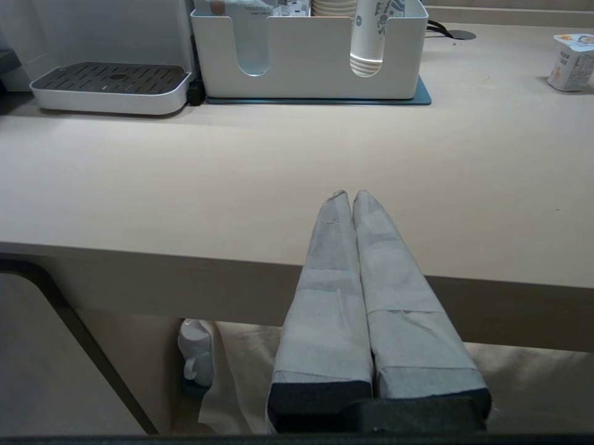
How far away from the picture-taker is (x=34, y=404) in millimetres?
600

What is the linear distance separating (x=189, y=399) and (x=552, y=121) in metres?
0.728

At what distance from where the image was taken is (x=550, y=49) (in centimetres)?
68.6

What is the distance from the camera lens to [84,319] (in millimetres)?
450

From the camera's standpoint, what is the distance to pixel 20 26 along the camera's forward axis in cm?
52.6

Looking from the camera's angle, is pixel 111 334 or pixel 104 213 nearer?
pixel 104 213

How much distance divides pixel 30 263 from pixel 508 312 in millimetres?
432

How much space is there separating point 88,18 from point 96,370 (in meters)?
0.452

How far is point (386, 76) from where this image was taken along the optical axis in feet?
1.683

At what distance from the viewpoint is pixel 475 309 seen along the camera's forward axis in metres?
0.331

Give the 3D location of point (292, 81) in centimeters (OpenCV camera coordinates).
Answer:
(-0.6, -18.3, 52.4)

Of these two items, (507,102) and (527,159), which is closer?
(527,159)

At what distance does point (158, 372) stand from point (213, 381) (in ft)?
0.322

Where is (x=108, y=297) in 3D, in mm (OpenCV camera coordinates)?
(-185, 74, 402)

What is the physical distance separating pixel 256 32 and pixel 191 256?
305 mm

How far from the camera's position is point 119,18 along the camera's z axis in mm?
536

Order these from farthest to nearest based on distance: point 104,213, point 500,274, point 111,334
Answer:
point 111,334, point 104,213, point 500,274

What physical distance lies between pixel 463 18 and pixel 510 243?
65.3cm

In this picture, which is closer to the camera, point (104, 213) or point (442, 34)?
point (104, 213)

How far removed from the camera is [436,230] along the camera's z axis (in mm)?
348

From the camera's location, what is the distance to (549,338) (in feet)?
1.144

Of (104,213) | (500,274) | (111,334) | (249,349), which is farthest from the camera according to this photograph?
(249,349)

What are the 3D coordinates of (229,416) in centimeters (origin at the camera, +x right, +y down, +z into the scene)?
(-11.7, 34.1, 70.1)
